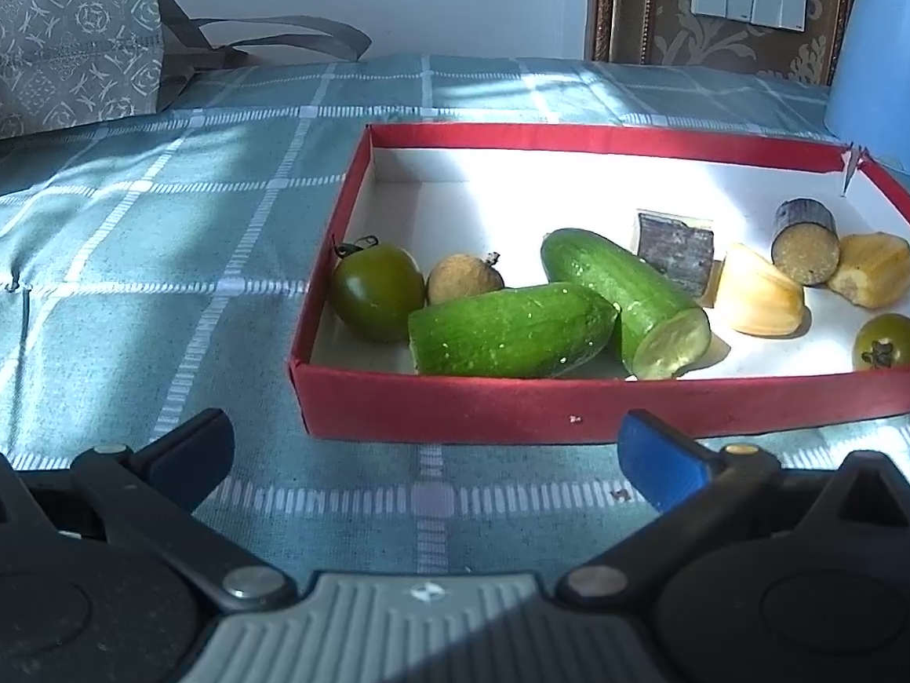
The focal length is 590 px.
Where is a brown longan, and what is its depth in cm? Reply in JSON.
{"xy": [463, 278], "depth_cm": 20.8}
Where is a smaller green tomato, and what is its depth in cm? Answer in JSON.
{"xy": [890, 341], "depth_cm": 16.9}
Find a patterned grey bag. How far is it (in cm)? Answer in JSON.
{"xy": [45, 52], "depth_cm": 39.5}
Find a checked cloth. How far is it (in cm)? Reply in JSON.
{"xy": [92, 261], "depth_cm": 26.6}
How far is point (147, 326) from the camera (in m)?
0.225
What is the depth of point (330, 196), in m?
0.319
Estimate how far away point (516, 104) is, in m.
0.448
